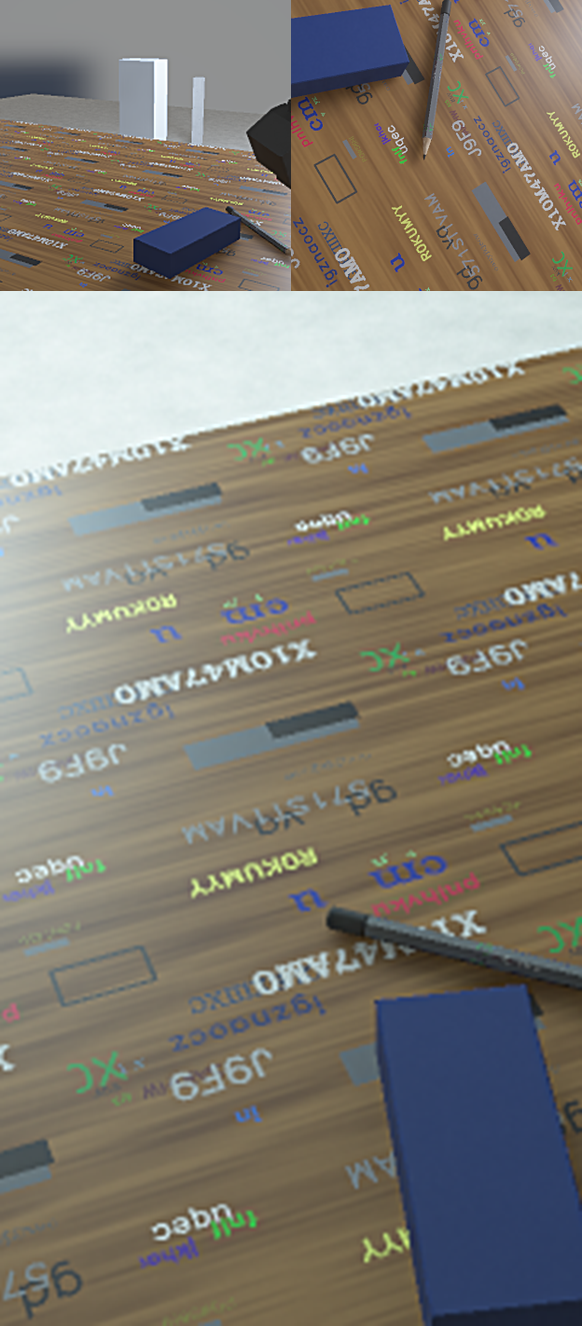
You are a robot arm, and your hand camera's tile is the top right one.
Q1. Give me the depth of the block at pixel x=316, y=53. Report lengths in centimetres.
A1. 28.0 cm.

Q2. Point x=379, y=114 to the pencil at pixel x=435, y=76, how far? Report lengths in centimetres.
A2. 5.8 cm.

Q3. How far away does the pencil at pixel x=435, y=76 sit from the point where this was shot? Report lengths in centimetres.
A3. 32.9 cm.

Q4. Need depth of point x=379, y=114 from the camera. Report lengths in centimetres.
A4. 31.2 cm.

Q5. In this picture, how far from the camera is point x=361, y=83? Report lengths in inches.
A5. 12.3 in.

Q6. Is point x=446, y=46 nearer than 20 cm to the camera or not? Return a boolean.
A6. False

